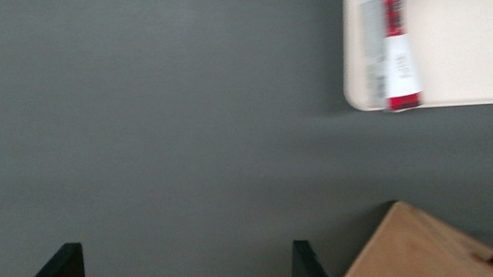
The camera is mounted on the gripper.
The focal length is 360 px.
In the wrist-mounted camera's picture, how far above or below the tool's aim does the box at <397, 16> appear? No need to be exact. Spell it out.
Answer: Six inches up
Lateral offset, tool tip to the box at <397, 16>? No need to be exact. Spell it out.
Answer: Nine inches right
